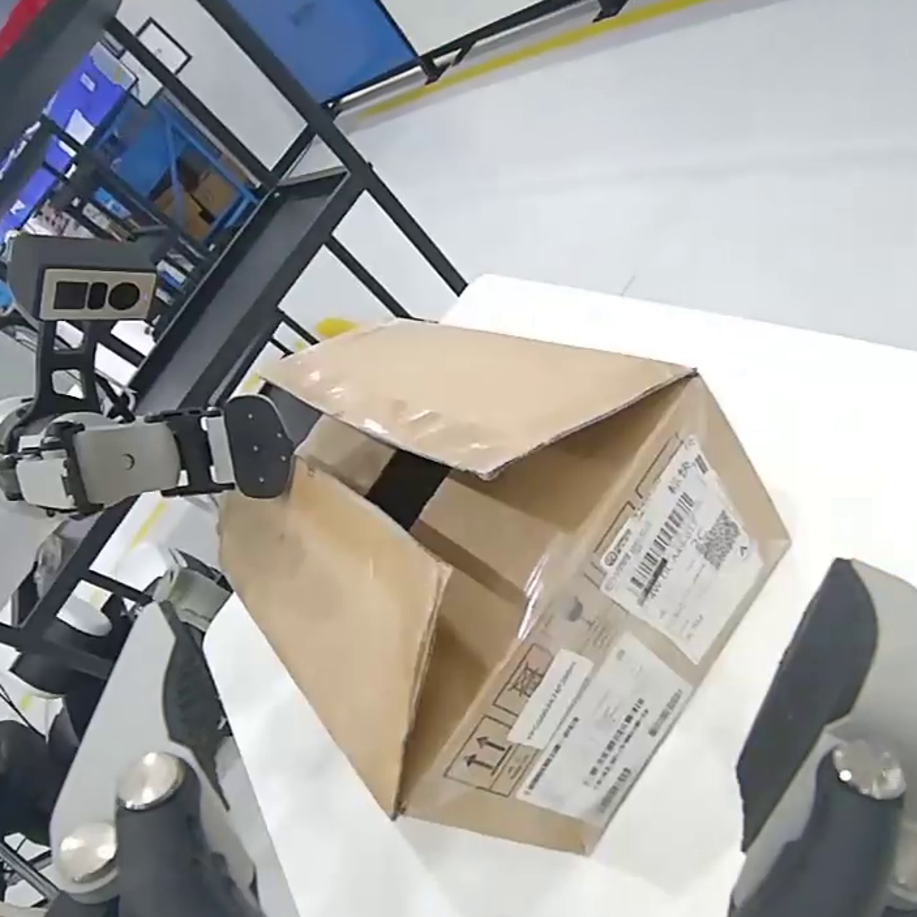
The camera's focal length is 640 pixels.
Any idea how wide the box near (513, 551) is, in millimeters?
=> 337 millimeters
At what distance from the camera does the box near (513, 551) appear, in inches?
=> 11.7 inches
